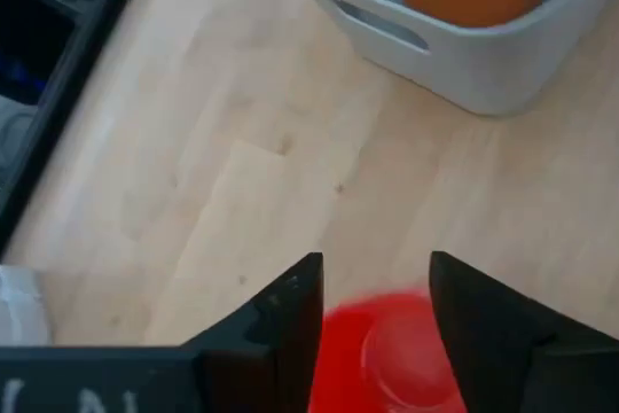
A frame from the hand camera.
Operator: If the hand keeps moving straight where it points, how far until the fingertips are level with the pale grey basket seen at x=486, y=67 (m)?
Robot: 0.053 m in the pointing direction.
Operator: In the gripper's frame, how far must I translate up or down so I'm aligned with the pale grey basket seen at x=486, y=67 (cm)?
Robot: Go 5.9 cm up.
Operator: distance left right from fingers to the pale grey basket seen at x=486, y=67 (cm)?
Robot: About 4.4 cm right.
